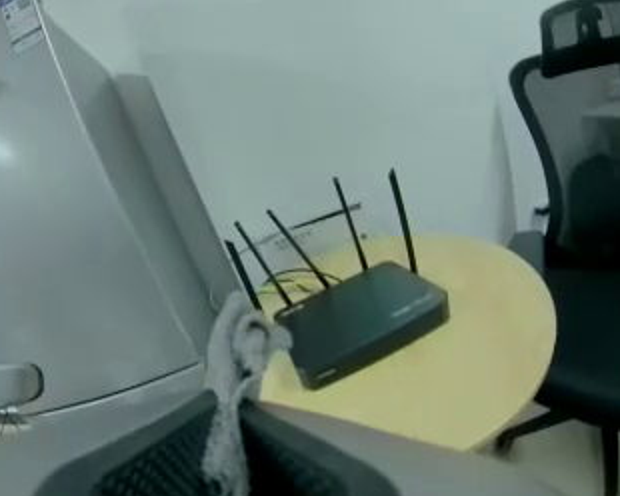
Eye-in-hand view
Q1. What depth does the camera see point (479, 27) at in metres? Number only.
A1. 0.755

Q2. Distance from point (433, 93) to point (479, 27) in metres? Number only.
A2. 0.273

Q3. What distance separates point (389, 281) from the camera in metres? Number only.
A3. 0.538

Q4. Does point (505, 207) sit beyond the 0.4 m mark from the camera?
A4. yes

